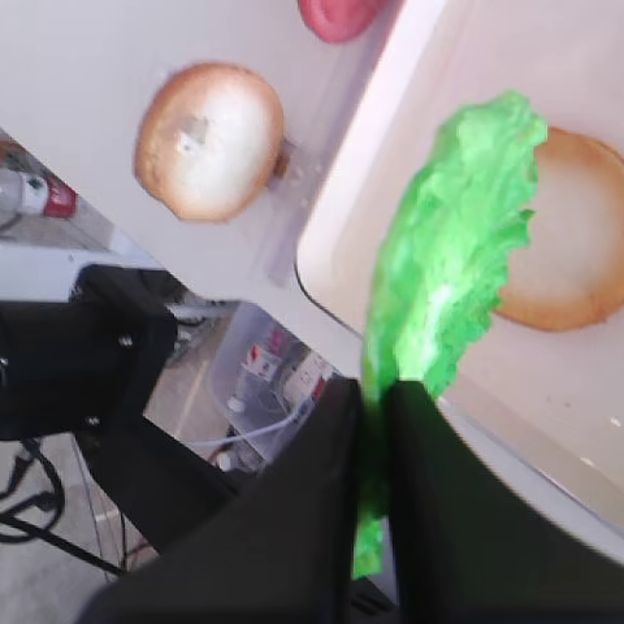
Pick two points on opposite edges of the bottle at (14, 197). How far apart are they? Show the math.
Actual size ≈ 6.8 cm
Edge pixels: (12, 211), (19, 172)
Apparent size = sqrt((19 - 12)^2 + (211 - 172)^2) = 40 px
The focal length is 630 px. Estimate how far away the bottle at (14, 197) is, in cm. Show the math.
Distance from the camera = focal length * actual size / apparent size = 630 * 6.8 / 40 = 107.1 cm
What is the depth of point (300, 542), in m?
0.067
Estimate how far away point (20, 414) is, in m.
0.439
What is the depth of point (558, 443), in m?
0.325
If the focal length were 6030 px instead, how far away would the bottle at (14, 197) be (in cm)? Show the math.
Distance from the camera = focal length * actual size / apparent size = 6030 * 6.8 / 40 = 1025.1 cm
